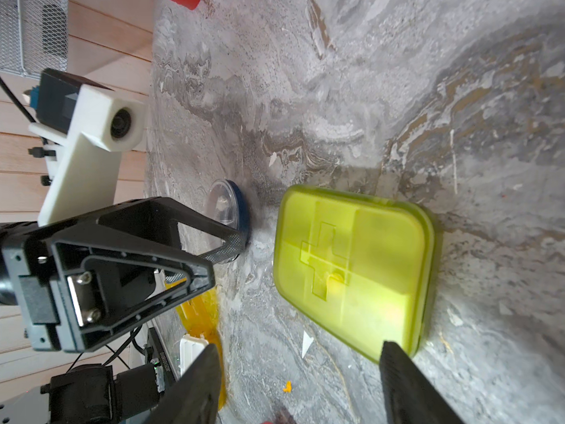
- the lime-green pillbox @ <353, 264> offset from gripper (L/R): right: 0.023 metres
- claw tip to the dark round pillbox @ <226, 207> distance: 0.180 metres
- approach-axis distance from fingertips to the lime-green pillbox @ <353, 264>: 0.042 metres
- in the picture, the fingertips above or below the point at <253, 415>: above
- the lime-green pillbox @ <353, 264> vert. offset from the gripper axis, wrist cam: up: 0.007 metres
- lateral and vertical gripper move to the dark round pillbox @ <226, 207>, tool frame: left: 0.075 metres, then down: 0.025 metres
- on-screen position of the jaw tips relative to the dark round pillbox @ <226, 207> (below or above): below
